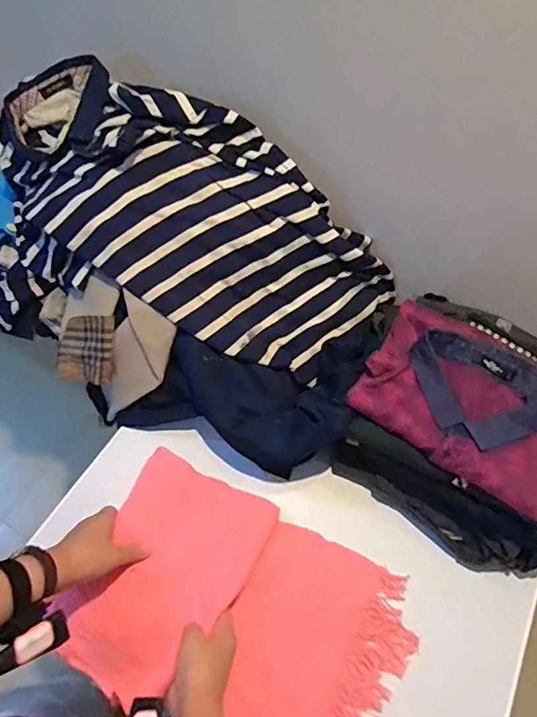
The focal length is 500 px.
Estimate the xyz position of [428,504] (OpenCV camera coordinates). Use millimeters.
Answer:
(208, 189, 679)

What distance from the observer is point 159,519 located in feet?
2.16

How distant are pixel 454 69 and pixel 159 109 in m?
0.40

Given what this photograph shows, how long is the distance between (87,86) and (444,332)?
60.1 cm

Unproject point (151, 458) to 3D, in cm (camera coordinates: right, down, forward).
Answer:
(-16.6, 13.9, 70.2)

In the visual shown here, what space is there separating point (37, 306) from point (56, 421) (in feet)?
2.34

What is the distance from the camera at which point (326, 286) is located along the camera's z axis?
0.76 m

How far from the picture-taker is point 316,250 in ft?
2.40

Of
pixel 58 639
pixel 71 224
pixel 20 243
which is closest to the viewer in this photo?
pixel 58 639

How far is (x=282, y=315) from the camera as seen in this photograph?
0.74 m

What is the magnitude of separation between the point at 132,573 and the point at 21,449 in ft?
2.97

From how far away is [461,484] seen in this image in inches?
24.77

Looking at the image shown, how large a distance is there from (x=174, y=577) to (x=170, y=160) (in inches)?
21.62

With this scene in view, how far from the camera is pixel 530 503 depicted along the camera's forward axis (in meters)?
0.60

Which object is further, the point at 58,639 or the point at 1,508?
the point at 1,508

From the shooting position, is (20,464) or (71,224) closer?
(71,224)

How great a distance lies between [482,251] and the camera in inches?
31.37

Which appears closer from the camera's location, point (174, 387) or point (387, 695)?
point (387, 695)

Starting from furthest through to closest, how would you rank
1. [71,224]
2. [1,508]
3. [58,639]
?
[1,508] > [71,224] > [58,639]

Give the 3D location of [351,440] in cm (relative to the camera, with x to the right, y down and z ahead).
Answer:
(10.7, 10.5, 66.7)

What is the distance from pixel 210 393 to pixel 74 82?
49.0 centimetres

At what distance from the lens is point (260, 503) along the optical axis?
2.266 ft

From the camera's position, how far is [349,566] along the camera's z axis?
0.67 metres
